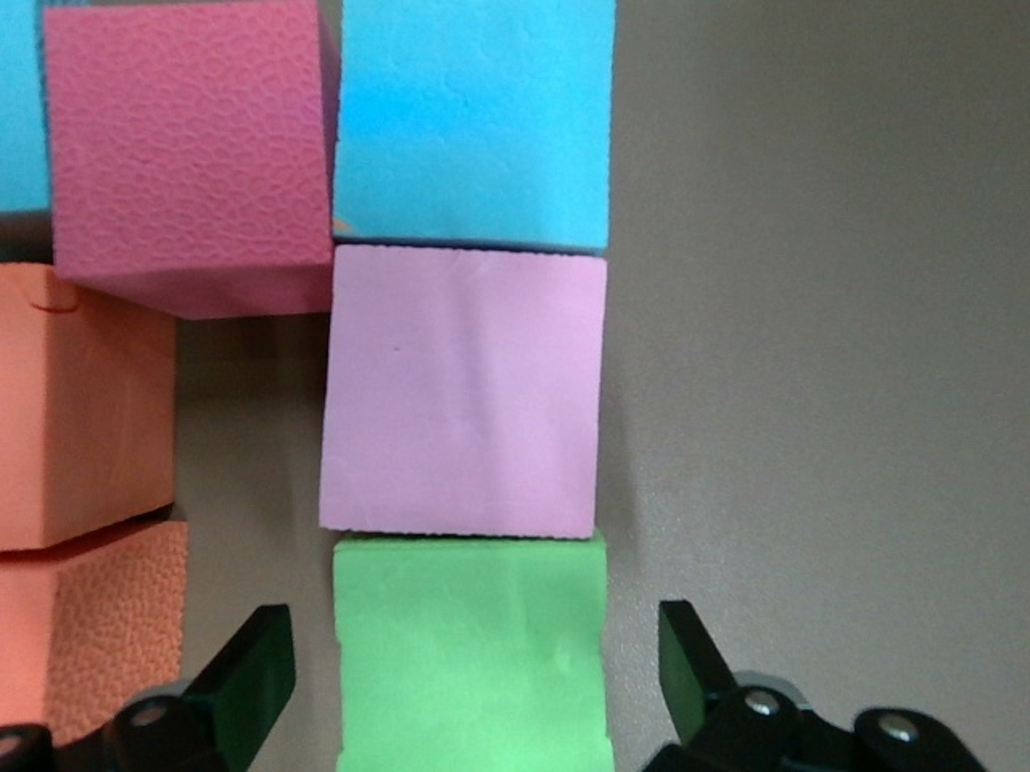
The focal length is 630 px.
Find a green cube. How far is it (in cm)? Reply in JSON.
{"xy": [470, 652], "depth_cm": 13.1}
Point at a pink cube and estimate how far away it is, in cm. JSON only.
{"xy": [464, 391], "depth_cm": 13.3}
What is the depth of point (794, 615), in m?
0.19
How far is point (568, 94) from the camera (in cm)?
13.7
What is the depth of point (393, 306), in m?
0.13
